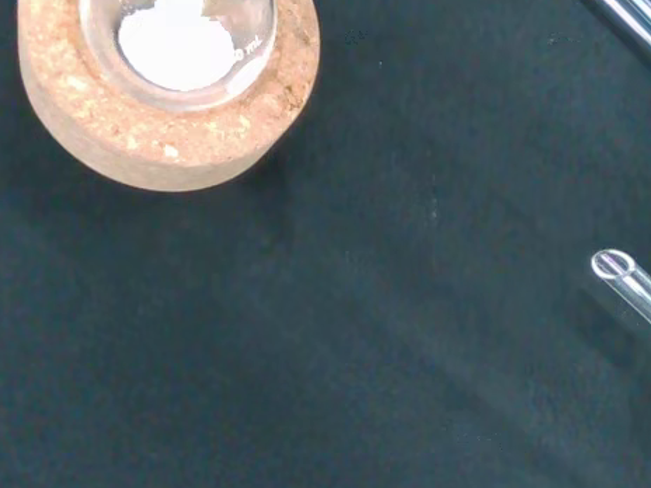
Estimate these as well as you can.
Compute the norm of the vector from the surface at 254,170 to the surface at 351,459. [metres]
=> roughly 0.091 m
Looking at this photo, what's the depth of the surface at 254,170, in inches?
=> 10.2 in from the camera.
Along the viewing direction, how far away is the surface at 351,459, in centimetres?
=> Estimated at 25.1 cm.
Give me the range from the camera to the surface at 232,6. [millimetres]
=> Depth: 211 mm.
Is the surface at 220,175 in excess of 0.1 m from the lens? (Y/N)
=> Y
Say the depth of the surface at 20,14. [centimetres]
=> Its depth is about 21.8 cm.
